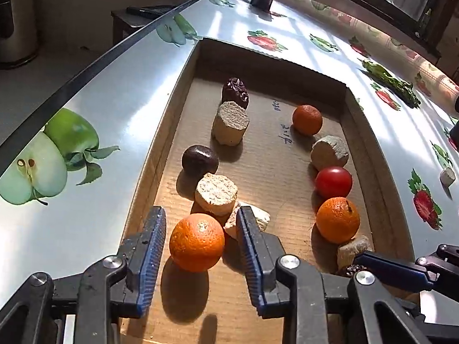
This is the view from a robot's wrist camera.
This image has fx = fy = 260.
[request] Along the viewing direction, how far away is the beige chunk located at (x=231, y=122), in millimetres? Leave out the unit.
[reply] 201
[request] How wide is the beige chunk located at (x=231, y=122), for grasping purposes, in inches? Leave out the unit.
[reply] 1.0
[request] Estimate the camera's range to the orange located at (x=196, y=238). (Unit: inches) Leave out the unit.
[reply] 4.6
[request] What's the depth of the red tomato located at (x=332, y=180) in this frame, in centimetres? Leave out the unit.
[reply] 17.7
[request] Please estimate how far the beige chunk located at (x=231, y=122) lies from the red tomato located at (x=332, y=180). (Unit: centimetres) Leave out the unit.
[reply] 9.3
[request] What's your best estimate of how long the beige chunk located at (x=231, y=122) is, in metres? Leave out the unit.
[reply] 0.036
